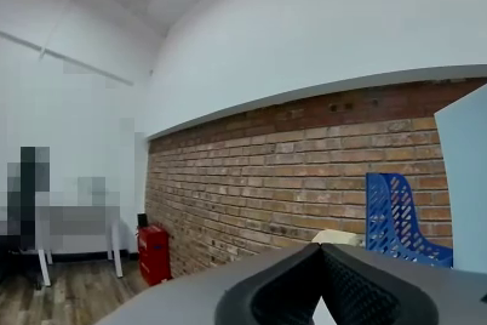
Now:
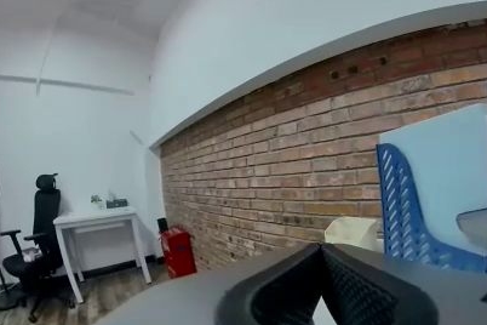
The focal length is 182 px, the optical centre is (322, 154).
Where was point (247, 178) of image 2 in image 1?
[239, 187]
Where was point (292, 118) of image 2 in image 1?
[290, 139]
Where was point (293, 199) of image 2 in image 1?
[282, 211]
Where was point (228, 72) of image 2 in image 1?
[237, 87]
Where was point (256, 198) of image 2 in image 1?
[245, 206]
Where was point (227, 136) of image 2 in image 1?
[224, 144]
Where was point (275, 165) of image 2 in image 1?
[269, 178]
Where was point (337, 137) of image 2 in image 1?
[328, 161]
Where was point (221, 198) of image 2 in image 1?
[209, 202]
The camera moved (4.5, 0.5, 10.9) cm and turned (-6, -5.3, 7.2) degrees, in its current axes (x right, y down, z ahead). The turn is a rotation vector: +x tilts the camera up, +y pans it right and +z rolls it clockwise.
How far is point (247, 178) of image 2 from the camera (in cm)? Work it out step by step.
Same point in image 1: (239, 187)
Lens distortion: too large to triangulate
Depth by eye ≈ 95.1 cm
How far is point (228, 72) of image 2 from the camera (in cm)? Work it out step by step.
Same point in image 1: (237, 87)
Lens distortion: too large to triangulate
Depth by eye ≈ 82.9 cm
